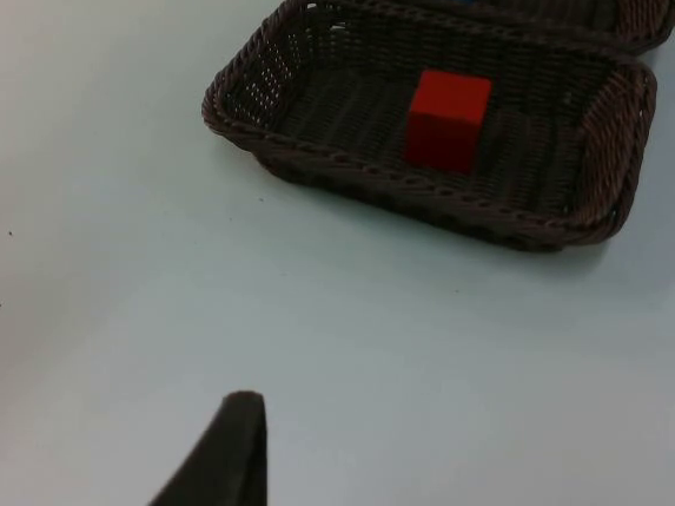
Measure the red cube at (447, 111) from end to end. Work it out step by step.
True size ≈ 6.8 cm
Opposite edges: (434, 168), (456, 74)
Size in the image = sqrt((456 - 434)^2 + (168 - 74)^2) = 97 px
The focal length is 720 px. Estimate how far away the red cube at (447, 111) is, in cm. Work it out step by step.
Depth = focal length * true size / size in the image = 720 * 6.8 / 97 = 50.5 cm
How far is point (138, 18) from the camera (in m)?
0.691
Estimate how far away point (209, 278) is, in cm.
48.5
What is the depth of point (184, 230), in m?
0.513
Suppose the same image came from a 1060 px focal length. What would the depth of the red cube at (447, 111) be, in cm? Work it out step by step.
Depth = focal length * true size / size in the image = 1060 * 6.8 / 97 = 74.3 cm
